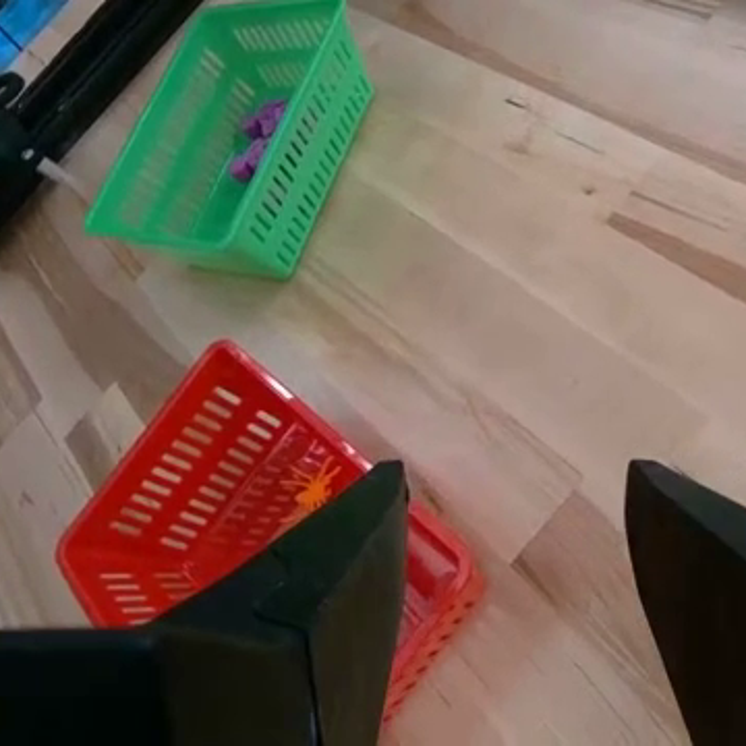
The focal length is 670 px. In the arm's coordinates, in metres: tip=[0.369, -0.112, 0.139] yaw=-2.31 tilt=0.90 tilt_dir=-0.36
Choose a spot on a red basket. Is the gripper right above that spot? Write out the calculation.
Red basket: at (235, 465)
Where the gripper would land: (675, 597)
Gap right in the picture ≈ -0.184 m
Gap up in the picture ≈ 0.064 m
Picture right, in the arm's axes = (cos(yaw), sin(yaw)) = (cos(-2.31), sin(-2.31)) = (-0.674, -0.739)
Picture up, in the arm's axes = (-sin(yaw), cos(yaw)) = (0.739, -0.674)
Move = gap right × picture right + gap up × picture up = -0.184 × (-0.674, -0.739) + 0.064 × (0.739, -0.674) = (0.171, 0.093) m
New position = tip + move = (0.369, -0.112) + (0.171, 0.093) = (0.540, -0.019) m
Length of the move = √(0.171² + 0.093²) = 0.195 m
Lined up (within 0.02 m)? 0.195 ≥ 0.02, so no
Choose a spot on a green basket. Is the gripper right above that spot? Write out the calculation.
Green basket: at (268, 50)
Where the gripper would land: (675, 597)
Gap right in the picture ≈ -0.177 m
Gap up in the picture ≈ 0.299 m
Picture right, in the arm's axes = (cos(yaw), sin(yaw)) = (cos(-2.31), sin(-2.31)) = (-0.674, -0.739)
Picture up, in the arm's axes = (-sin(yaw), cos(yaw)) = (0.739, -0.674)
Move = gap right × picture right + gap up × picture up = -0.177 × (-0.674, -0.739) + 0.299 × (0.739, -0.674) = (0.340, -0.071) m
New position = tip + move = (0.369, -0.112) + (0.340, -0.071) = (0.709, -0.183) m
Length of the move = √(0.340² + (-0.071)²) = 0.347 m
Lined up (within 0.02 m)? 0.347 ≥ 0.02, so no
